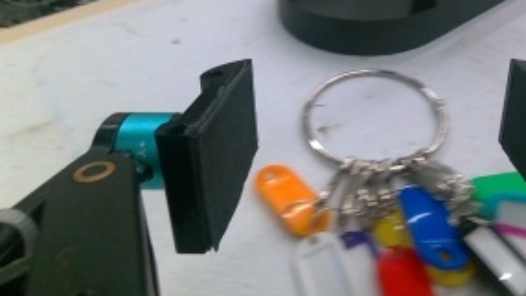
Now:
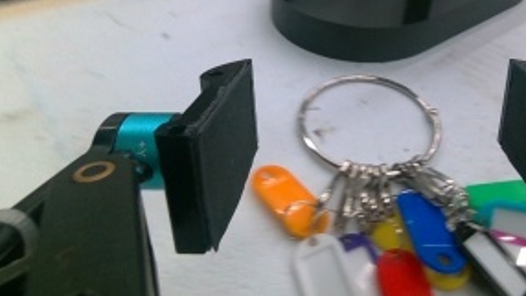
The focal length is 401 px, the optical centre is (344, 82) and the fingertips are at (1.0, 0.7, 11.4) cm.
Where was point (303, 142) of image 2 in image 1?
[307, 140]
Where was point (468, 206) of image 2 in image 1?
[470, 200]
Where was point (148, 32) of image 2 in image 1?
[159, 39]
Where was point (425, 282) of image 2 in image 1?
[427, 278]
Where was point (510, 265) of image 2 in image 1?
[515, 260]
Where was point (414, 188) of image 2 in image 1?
[418, 182]
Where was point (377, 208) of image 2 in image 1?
[377, 205]
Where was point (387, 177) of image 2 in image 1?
[390, 172]
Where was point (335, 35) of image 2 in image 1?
[340, 30]
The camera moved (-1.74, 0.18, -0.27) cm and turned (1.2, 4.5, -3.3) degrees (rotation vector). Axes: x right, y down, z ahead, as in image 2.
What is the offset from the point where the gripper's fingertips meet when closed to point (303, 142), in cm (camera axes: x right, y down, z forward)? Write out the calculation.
Match in image 1: (307, 140)
Lens distortion: small
With the camera's turn undone = (307, 140) rotated by (-1.2, -4.5, 3.3) degrees = (271, 146)
Shift in x = 271 - 303 = -32 px
Pixels from centre = 271 - 344 = -73 px
Depth = (focal length · move right - pixels from centre · move ahead) / shift = (401 · (-1.74) - (-73) · (-0.27)) / (-32) = (-697.74 - 19.71) / (-32) = -717.45 / (-32) = 22.4 cm
Right of the camera = (x - centre x) · depth / focal length = (303 - 344) · 22.4 / 401 = -2.3 cm
Down from the camera = (y - centre y) · depth / focal length = (142 - 82) · 22.4 / 401 = 3.4 cm
Offset = (right, down, depth) - fingertips = (-2.3, 3.4, 22.4) - (1.0, 0.7, 11.4) = (-3.3, 2.7, 11.0) cm
If I closed now, would that point be between the fingertips? no
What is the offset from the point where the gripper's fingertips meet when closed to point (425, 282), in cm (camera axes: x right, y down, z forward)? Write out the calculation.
Match in image 1: (427, 278)
Lens distortion: small
With the camera's turn undone = (427, 278) rotated by (-1.2, -4.5, 3.3) degrees = (384, 290)
Shift in x = 384 - 425 = -41 px
Pixels from centre = 384 - 344 = 40 px
Depth = (focal length · move right - pixels from centre · move ahead) / shift = (401 · (-1.74) - 40 · (-0.27)) / (-41) = (-697.74 - (-10.8)) / (-41) = -686.94 / (-41) = 16.8 cm
Right of the camera = (x - centre x) · depth / focal length = (425 - 344) · 16.8 / 401 = 3.4 cm
Down from the camera = (y - centre y) · depth / focal length = (282 - 82) · 16.8 / 401 = 8.4 cm
Offset = (right, down, depth) - fingertips = (3.4, 8.4, 16.8) - (1.0, 0.7, 11.4) = (2.4, 7.7, 5.4) cm
If I closed now, would that point be between the fingertips? no
